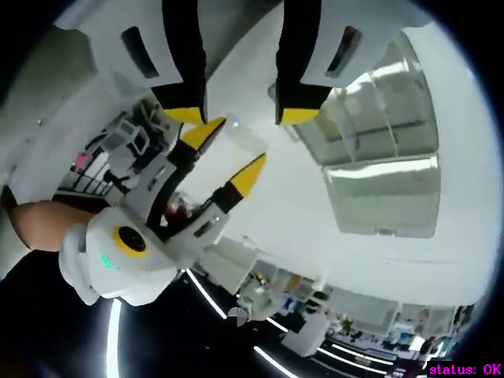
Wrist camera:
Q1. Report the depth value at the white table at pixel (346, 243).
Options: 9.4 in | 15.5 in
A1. 15.5 in

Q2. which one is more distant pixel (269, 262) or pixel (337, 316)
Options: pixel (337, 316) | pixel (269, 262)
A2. pixel (337, 316)

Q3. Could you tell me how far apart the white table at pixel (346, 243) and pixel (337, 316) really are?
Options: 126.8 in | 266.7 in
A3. 126.8 in

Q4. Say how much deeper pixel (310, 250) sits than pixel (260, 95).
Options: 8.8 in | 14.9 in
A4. 14.9 in

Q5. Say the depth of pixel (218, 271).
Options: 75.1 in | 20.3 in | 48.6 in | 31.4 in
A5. 48.6 in

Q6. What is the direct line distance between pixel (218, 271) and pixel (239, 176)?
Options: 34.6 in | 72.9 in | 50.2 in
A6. 50.2 in

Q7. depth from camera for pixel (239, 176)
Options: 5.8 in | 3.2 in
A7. 5.8 in

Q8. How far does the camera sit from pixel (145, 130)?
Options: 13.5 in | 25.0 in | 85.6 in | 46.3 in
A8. 85.6 in

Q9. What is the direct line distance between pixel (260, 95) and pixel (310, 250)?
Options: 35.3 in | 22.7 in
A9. 22.7 in

